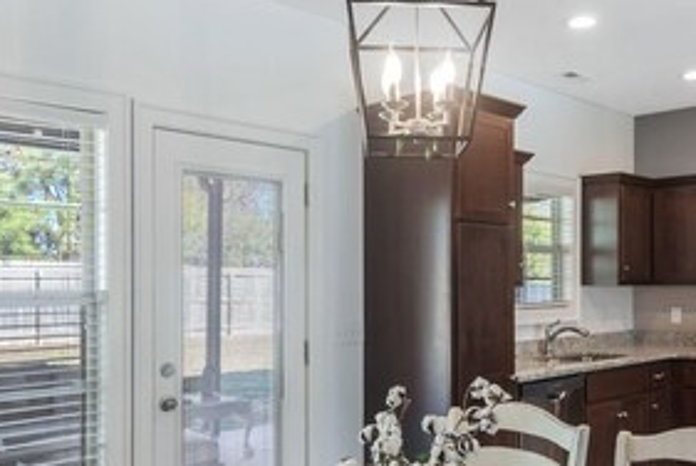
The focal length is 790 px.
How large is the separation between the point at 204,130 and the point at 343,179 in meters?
0.81

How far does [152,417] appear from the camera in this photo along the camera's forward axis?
132 inches

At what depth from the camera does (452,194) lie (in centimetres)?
383

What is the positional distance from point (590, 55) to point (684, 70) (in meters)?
0.74

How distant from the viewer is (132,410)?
330cm

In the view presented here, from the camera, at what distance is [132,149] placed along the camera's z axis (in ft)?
11.0

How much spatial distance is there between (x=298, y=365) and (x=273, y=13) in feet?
5.54

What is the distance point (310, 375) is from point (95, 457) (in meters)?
1.07

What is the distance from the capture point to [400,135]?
1836mm

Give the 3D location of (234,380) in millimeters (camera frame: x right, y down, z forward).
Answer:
(-510, 680, 3645)

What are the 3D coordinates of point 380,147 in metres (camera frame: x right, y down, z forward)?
(0.09, -0.21, 1.96)

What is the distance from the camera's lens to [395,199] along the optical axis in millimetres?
3971

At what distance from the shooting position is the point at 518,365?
487 cm

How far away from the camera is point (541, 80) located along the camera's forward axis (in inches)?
208

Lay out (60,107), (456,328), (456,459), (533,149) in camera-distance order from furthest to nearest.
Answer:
(533,149), (456,328), (60,107), (456,459)

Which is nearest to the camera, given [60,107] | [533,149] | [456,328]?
[60,107]

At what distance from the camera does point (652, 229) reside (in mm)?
5968

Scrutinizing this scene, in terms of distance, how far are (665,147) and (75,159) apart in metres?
4.64

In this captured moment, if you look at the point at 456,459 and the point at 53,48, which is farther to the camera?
the point at 53,48

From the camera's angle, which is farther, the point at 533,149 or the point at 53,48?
the point at 533,149

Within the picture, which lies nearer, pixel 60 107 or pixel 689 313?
pixel 60 107

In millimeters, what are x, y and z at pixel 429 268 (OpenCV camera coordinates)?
(410, 181, 3858)

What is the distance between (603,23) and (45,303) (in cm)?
299
